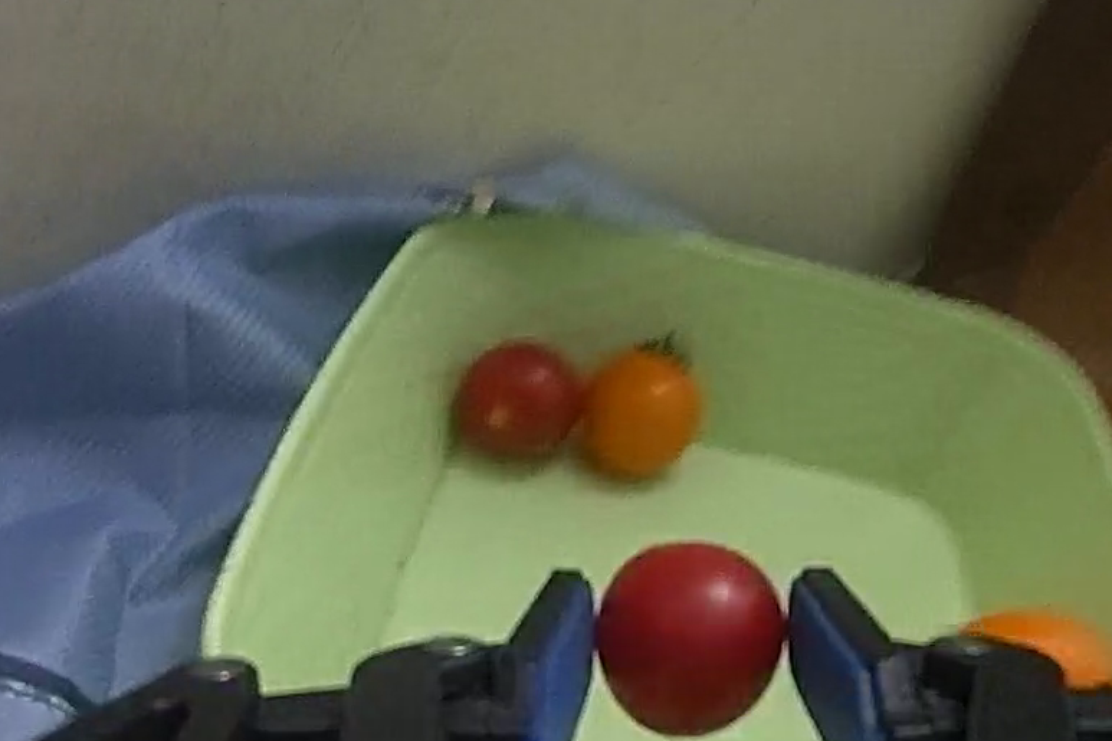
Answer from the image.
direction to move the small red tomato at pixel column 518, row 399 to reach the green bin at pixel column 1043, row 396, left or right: right
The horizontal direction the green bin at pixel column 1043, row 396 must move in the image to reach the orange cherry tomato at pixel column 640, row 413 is left.
